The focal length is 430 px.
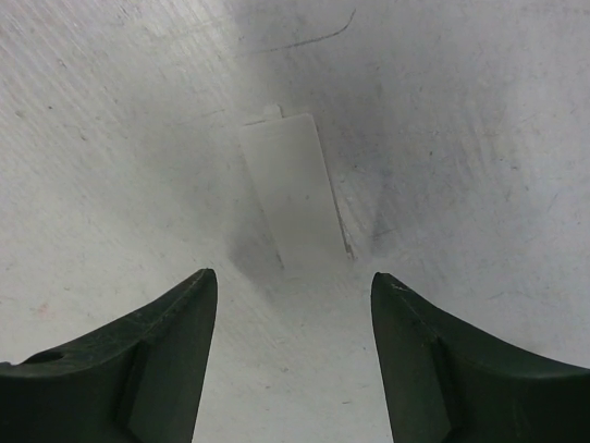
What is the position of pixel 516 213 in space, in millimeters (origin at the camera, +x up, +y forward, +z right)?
(3, 141, 74)

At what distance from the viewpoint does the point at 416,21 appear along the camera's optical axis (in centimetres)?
11.0

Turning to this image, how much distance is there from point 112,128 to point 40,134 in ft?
0.08

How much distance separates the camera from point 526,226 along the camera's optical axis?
5.63 inches

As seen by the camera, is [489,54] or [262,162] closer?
[489,54]

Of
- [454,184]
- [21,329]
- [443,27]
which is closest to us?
[443,27]

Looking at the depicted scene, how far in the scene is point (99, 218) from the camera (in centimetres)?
15.9

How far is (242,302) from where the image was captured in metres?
0.18

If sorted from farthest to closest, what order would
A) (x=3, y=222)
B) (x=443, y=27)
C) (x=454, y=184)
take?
1. (x=3, y=222)
2. (x=454, y=184)
3. (x=443, y=27)

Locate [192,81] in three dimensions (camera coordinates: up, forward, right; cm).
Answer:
(4.1, 12.5, -3.0)

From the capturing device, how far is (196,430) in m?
0.24

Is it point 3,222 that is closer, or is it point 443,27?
point 443,27

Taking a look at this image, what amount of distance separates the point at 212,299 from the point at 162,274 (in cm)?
3.7

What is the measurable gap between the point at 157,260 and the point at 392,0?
122mm

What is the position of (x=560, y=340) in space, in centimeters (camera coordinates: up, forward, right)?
(-4.9, 17.3, 10.9)

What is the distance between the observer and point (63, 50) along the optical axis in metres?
0.12

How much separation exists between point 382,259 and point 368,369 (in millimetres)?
66

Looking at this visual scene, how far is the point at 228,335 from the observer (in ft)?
0.63

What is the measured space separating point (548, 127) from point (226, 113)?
0.09m

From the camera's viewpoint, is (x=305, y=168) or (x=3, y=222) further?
(x=3, y=222)

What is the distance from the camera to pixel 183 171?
144mm

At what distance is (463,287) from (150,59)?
0.13 metres

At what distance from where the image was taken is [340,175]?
0.455 ft
